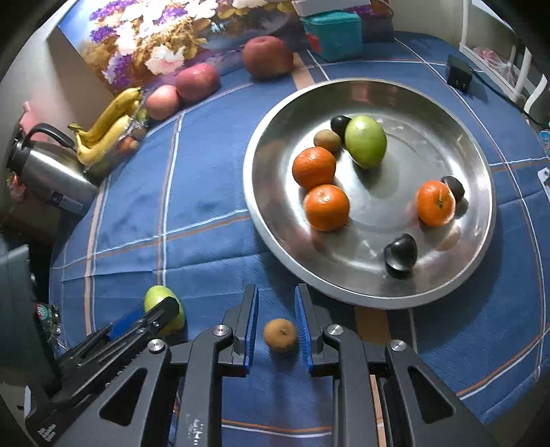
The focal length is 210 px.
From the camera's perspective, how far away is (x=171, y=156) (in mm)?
268

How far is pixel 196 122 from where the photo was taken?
27.2cm

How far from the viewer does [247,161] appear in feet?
0.58

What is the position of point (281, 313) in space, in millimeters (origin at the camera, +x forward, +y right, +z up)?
(163, 6, -63)

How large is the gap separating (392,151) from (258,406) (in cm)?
26.9

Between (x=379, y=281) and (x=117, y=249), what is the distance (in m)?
0.33

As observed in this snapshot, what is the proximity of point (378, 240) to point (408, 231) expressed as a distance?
2.9 cm

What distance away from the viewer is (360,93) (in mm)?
180

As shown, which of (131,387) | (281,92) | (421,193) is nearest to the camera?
(131,387)

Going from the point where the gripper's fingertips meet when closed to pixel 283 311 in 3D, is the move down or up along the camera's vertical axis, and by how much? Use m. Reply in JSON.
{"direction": "down", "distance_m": 0.024}

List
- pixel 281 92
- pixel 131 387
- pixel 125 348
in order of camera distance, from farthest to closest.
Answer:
pixel 281 92 → pixel 125 348 → pixel 131 387

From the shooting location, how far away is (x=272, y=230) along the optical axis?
0.15 m

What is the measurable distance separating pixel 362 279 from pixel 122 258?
0.984 ft

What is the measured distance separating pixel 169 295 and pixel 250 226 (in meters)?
0.10

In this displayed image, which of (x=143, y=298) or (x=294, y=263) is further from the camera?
(x=143, y=298)

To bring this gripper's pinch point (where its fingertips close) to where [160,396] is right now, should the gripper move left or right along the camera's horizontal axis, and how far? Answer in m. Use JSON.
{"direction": "left", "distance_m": 0.037}

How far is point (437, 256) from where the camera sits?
5.22 inches

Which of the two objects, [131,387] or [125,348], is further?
[125,348]

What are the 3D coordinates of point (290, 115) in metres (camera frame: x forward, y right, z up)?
(0.192, 0.017, 0.125)

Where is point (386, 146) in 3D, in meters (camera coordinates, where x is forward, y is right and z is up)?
(0.150, 0.095, 0.076)

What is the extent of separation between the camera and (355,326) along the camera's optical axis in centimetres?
14.2

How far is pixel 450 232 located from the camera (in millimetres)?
134

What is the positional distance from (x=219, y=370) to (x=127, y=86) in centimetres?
50.3

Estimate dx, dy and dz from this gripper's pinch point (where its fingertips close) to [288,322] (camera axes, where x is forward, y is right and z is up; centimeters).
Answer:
(1.7, 0.9, -2.7)

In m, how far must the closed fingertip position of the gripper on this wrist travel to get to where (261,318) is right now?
0.05

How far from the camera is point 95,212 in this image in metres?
0.32

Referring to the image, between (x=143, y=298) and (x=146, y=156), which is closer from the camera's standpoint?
(x=143, y=298)
